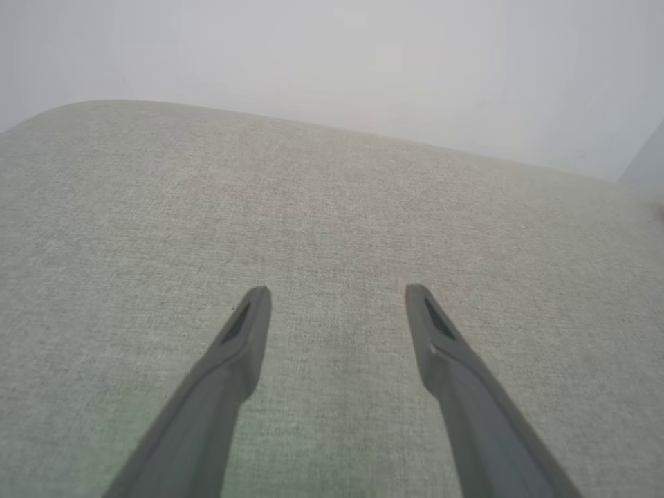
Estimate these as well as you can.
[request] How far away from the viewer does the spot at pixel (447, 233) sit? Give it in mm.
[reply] 235 mm
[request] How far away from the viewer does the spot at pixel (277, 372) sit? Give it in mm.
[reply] 152 mm
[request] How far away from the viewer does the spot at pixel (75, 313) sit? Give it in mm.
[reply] 161 mm
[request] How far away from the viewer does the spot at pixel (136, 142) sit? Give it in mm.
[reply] 289 mm
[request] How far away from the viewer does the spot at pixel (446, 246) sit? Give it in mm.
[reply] 224 mm
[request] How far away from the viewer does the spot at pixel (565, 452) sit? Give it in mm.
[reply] 143 mm
